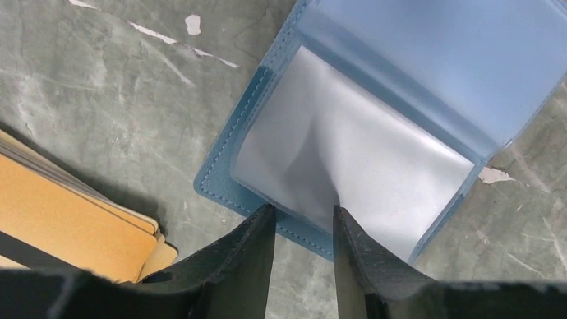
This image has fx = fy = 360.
Where's the card holder at (x=417, y=63) relative to the claw, left or right? -> Right.
Advance the TCP 17 mm along its approach direction: would it remain short of the card holder at (x=417, y=63)? True or false? -> True.
